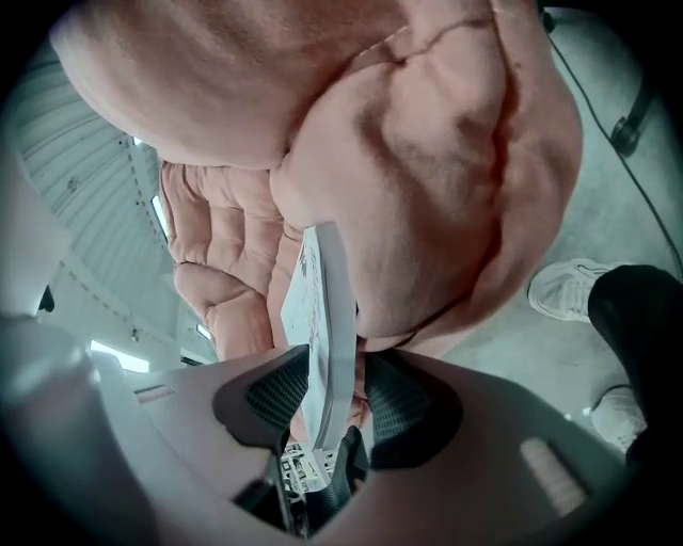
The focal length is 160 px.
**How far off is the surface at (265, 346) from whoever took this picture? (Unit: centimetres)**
30.4 centimetres

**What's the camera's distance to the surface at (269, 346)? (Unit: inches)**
12.0 inches

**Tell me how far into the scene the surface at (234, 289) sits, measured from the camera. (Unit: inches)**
17.2 inches

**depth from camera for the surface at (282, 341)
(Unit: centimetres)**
28.0 centimetres

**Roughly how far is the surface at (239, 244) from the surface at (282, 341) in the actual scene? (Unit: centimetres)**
30.4 centimetres

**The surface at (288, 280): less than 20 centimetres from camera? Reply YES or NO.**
NO

